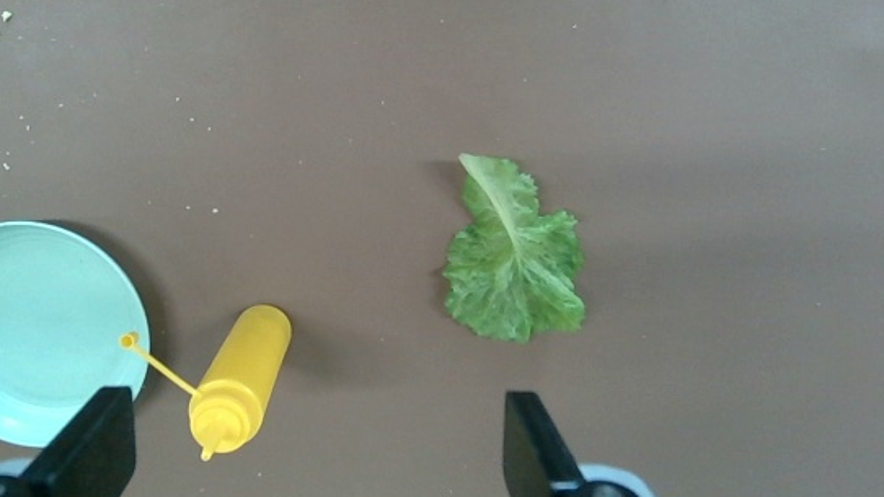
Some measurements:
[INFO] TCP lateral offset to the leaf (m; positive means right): +0.133
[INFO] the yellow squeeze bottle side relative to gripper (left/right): left
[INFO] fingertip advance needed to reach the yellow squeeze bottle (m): 0.218
